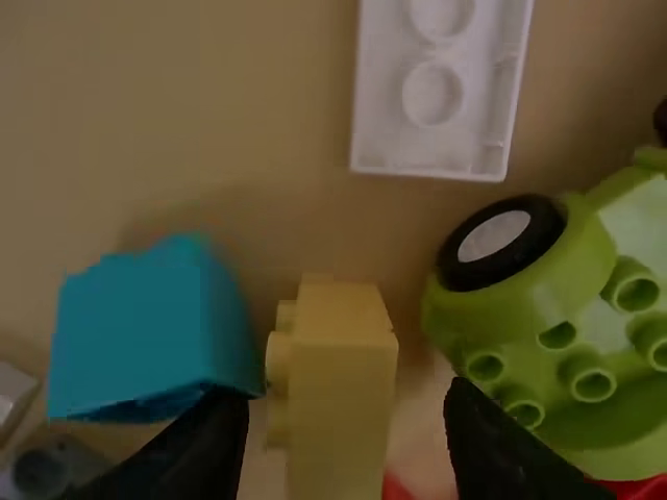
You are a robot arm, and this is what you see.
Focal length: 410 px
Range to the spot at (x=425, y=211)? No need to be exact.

Around 4 inches.

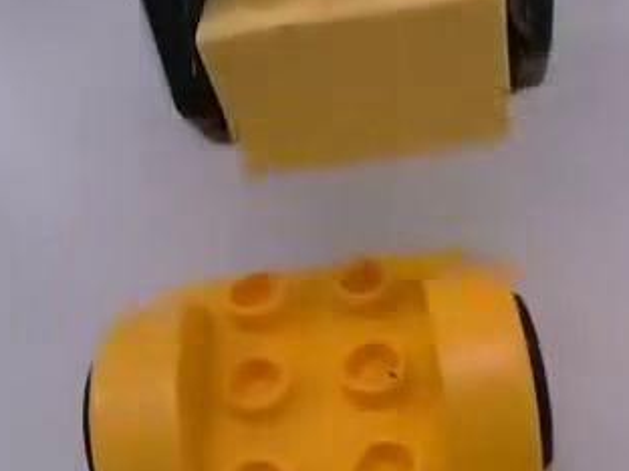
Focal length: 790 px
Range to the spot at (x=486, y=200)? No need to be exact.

Around 6 inches.

